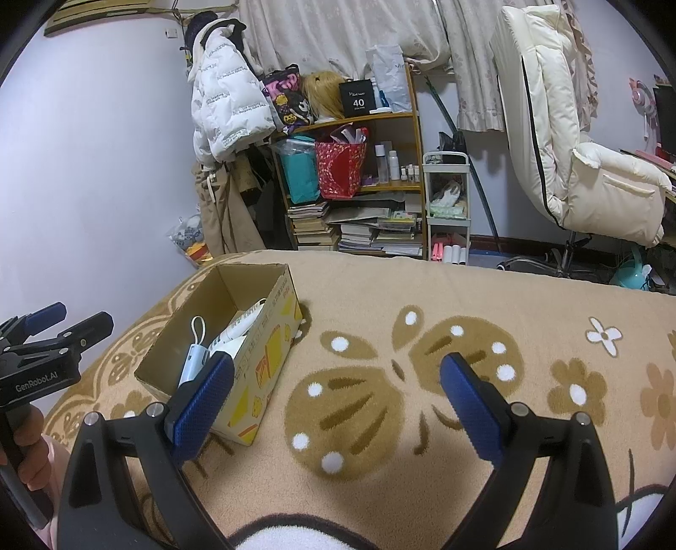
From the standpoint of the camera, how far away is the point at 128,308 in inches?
40.68

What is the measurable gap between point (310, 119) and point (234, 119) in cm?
41.0

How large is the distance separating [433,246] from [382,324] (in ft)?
2.95

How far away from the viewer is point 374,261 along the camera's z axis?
1.860 feet

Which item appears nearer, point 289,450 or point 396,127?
point 289,450

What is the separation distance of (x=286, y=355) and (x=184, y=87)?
1.70 meters

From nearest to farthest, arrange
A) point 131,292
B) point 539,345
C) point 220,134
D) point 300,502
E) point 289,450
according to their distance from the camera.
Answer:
point 300,502, point 289,450, point 539,345, point 220,134, point 131,292

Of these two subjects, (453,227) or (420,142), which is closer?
(420,142)

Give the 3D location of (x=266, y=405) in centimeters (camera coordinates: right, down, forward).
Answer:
(-9.2, 16.5, 31.1)

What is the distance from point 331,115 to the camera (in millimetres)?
1011

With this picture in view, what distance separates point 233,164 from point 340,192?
581mm

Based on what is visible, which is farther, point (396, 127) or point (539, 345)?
point (396, 127)

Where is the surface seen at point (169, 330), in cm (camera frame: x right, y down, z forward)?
(-23.5, 7.0, 30.9)

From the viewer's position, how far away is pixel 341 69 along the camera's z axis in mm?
946

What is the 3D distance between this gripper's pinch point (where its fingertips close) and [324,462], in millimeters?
197

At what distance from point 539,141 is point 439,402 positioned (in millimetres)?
694

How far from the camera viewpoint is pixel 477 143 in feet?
3.30

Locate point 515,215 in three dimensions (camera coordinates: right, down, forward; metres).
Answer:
(0.949, -0.346, 1.110)

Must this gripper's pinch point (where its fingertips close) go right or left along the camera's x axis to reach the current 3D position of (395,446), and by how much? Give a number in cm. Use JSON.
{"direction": "right", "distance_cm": 6.4}

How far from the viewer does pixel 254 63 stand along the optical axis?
3.141 feet

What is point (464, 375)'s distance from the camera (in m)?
0.09

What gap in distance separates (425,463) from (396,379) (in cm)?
12.2

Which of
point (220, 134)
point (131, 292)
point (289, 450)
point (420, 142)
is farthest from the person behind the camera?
point (131, 292)

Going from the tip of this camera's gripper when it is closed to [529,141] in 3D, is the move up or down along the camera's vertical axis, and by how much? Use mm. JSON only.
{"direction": "up", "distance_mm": 425}

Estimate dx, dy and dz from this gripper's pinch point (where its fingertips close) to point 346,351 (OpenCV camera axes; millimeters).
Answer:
(14, 66, 241)

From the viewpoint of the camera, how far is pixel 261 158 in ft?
4.12

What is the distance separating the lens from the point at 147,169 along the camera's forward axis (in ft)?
3.37
